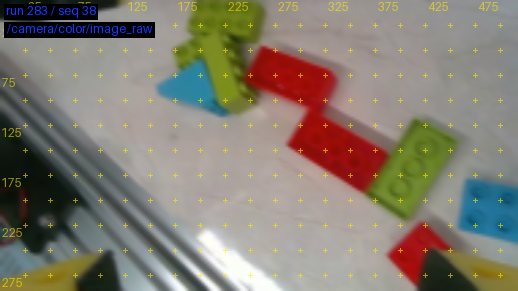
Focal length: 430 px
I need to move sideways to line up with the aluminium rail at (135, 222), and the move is 11.2 centimetres left.
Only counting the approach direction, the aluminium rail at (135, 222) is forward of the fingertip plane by 22.7 centimetres.
